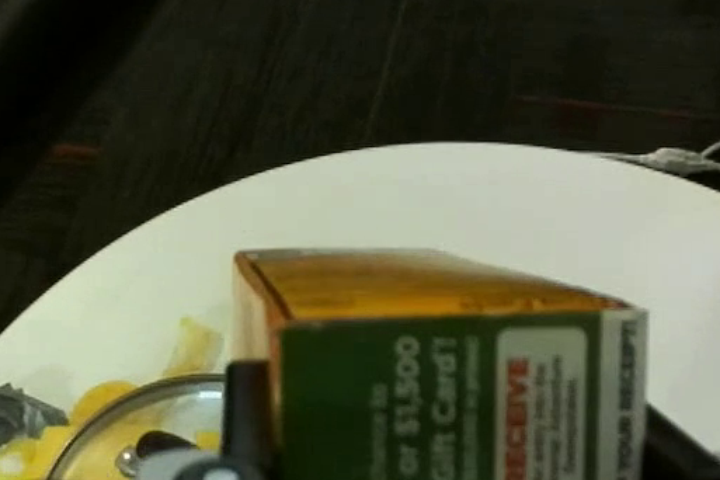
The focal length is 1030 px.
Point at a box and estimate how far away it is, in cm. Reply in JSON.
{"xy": [452, 362], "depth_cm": 13.5}
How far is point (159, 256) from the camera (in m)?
0.61
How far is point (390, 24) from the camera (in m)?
1.70
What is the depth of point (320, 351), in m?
0.13
